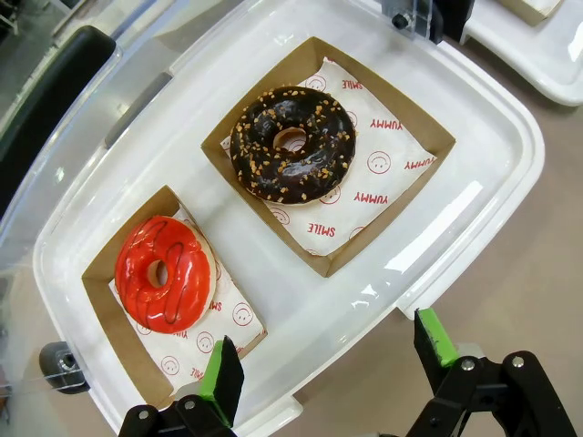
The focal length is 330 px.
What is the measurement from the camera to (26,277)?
1.037 feet

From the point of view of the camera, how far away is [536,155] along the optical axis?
0.195 meters

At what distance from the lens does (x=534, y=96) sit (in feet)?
0.728

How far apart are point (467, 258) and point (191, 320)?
20.5 cm

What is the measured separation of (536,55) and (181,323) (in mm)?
387

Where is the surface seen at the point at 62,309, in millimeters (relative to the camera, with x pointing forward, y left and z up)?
(279, 237, -90)

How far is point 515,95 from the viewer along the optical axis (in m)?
0.227

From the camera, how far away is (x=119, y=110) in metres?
0.293

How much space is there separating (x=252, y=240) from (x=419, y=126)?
0.155 m

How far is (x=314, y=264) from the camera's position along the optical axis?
0.225 metres

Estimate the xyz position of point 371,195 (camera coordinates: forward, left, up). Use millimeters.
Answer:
(239, -60, 20)

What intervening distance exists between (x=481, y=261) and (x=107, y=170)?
1.165 feet

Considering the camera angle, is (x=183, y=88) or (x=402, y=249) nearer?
(x=402, y=249)

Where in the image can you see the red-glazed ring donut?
(165, 271)

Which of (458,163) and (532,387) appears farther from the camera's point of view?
(458,163)

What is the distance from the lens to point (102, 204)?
0.976ft

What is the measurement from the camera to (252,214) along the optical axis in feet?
0.854

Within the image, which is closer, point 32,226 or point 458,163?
point 458,163
